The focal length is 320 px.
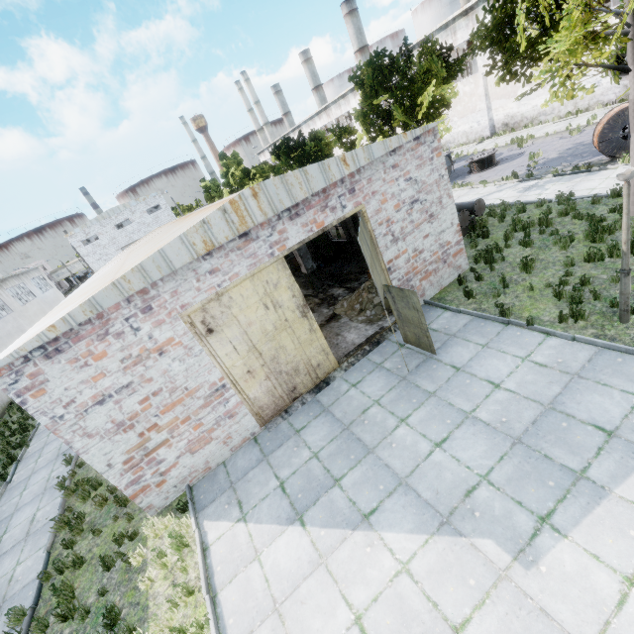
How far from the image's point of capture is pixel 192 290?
734cm

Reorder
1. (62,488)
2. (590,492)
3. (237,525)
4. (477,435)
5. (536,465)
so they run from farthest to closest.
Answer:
(62,488) > (237,525) > (477,435) > (536,465) > (590,492)

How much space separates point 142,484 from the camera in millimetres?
7781

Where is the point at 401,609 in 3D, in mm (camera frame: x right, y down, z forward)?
(1231, 4253, 4605)

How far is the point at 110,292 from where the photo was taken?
638cm

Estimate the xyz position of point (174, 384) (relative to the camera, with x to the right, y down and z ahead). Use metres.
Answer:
(-3.42, 1.63, 7.62)

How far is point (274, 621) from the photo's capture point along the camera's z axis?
513 centimetres

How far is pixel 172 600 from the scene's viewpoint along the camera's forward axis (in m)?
5.88

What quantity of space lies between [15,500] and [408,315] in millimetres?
15237

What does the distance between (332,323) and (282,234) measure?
5.13 meters

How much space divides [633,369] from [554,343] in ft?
4.78

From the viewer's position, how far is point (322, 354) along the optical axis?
9469 mm

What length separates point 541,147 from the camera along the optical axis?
2052 cm

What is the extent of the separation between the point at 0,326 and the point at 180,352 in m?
30.3

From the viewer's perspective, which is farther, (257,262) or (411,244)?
(411,244)

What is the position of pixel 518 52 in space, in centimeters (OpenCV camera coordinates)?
(564, -742, 888)

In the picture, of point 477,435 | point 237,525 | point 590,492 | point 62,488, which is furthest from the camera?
point 62,488

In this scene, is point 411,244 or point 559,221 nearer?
point 411,244

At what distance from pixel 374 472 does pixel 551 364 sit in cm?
451

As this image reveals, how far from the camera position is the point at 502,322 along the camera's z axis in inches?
338

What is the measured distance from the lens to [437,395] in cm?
752

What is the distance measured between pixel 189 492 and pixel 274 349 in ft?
13.8

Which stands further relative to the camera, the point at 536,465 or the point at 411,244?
the point at 411,244
